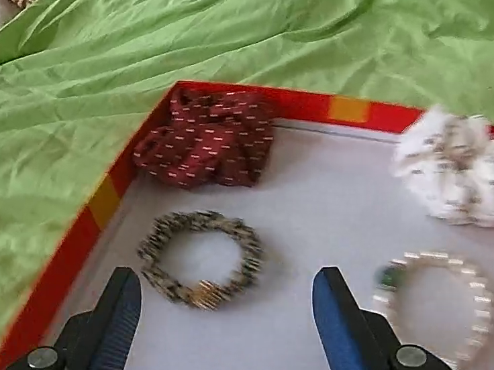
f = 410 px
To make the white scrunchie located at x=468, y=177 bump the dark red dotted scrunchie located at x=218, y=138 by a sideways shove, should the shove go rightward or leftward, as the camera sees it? Leftward
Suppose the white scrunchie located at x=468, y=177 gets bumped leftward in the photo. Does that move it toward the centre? Yes
